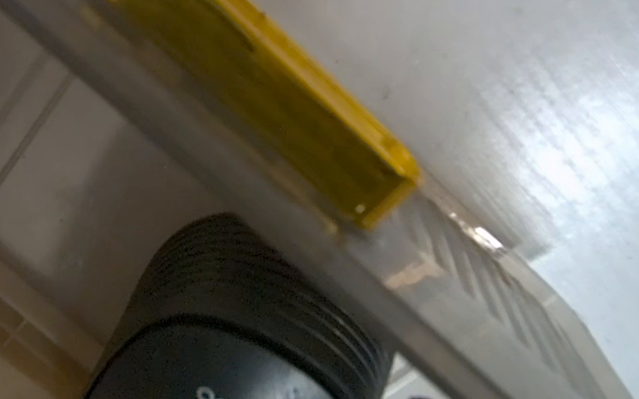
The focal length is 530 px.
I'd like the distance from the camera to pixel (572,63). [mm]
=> Close to 123 mm.
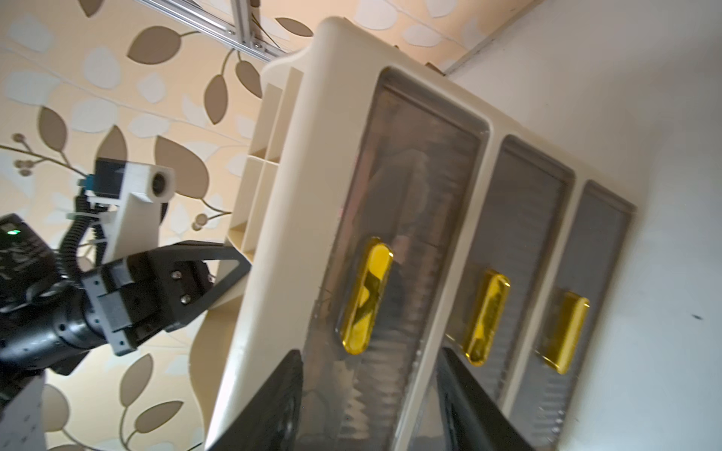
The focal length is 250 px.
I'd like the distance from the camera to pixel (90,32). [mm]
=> Close to 555 mm.
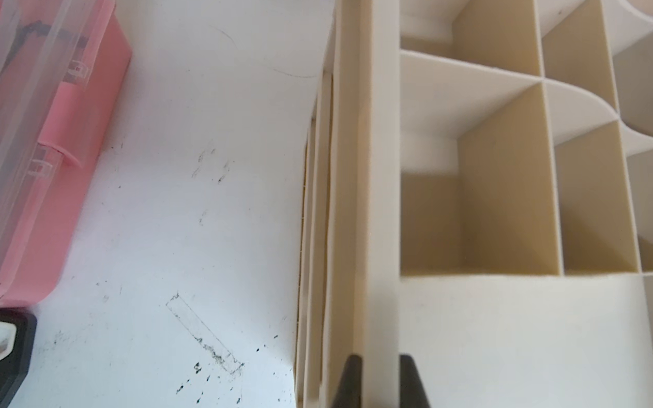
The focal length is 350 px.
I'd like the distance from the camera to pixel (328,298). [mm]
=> Close to 111 mm.
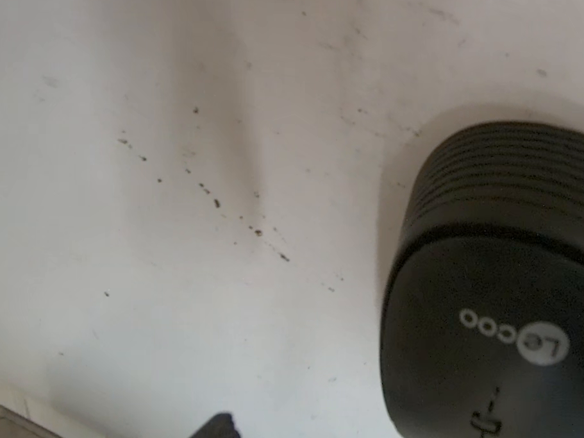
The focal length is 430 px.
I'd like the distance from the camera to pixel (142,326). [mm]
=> Close to 193 mm.
